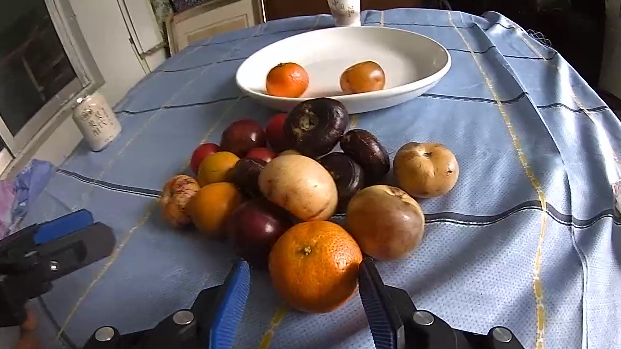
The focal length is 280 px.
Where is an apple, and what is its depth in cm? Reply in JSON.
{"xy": [204, 150], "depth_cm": 22.6}
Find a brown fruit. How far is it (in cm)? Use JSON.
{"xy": [364, 77], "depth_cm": 23.3}
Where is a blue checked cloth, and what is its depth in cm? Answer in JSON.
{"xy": [529, 248], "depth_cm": 12.4}
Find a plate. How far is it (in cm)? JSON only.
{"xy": [414, 61], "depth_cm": 30.9}
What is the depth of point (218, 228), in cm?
17.0
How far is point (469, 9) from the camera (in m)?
0.852
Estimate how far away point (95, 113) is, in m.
0.318
